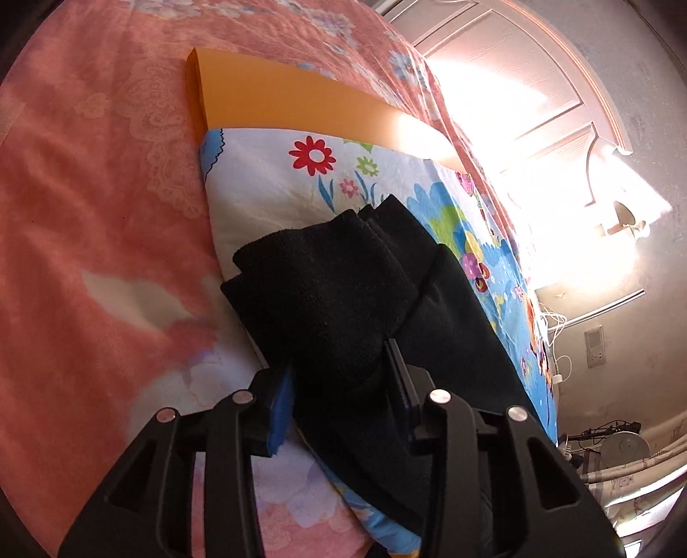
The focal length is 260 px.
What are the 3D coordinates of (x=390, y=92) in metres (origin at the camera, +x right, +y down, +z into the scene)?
(0.102, -0.407, 0.452)

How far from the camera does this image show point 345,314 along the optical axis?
12.2cm

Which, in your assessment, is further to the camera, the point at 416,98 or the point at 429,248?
the point at 416,98

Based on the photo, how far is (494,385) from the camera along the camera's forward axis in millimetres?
215

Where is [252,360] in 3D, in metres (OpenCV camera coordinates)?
(-0.045, 0.039, 0.124)

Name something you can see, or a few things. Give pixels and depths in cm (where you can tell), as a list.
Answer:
- pink bedspread (86, 215)
- cartoon-print sheet (279, 180): 16.3 cm
- orange board (279, 95): 19.2 cm

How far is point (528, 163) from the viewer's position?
0.703m

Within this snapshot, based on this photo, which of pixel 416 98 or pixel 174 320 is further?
pixel 416 98

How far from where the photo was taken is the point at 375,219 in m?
0.177

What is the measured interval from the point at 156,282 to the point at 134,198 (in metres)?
0.056

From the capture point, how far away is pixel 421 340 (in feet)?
0.492

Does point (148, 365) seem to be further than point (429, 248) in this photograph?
No

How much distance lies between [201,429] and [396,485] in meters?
0.113

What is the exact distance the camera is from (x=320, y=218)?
17.8cm

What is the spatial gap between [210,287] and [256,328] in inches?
1.33

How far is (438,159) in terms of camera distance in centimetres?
40.5

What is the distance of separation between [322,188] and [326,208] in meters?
0.018

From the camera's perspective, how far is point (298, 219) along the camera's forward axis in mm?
165
